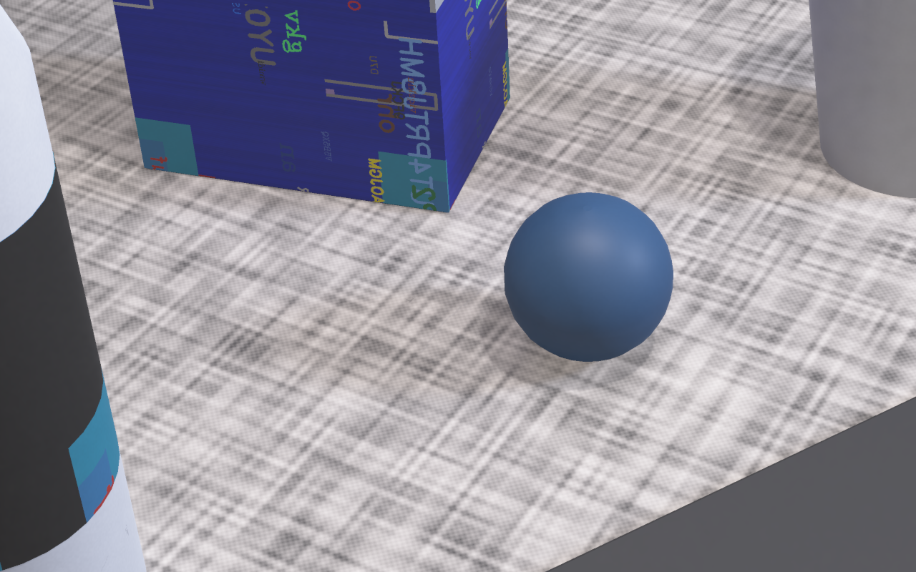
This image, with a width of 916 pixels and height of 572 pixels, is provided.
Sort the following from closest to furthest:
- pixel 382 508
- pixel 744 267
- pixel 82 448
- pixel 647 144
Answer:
pixel 82 448 → pixel 382 508 → pixel 744 267 → pixel 647 144

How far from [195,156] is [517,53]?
0.115 metres

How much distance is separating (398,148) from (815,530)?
0.173m

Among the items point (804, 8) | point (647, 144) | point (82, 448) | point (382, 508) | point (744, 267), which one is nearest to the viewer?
point (82, 448)

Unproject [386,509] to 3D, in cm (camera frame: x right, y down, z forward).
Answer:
(-1.7, 5.3, 43.7)

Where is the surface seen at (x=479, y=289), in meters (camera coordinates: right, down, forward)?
(0.006, 0.001, 0.501)

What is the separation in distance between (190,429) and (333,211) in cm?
9.6

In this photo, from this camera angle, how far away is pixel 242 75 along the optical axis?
1.706ft

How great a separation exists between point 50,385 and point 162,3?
18.3 cm

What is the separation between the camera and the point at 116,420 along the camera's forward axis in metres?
0.466

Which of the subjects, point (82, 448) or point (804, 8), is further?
point (804, 8)

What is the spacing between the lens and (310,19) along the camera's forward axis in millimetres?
501

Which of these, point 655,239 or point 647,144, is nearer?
point 655,239

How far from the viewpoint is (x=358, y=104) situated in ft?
1.685

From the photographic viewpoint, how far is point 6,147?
328 millimetres

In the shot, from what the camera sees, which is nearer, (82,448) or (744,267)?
(82,448)

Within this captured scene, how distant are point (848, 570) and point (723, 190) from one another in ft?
0.523

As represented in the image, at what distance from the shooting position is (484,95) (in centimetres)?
54.5

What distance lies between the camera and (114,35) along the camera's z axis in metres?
0.617

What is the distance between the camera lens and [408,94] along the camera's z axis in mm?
506

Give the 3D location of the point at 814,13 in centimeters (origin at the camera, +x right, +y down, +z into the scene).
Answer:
(9.8, -7.5, 51.0)

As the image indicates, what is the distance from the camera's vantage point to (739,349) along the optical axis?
1.561 ft
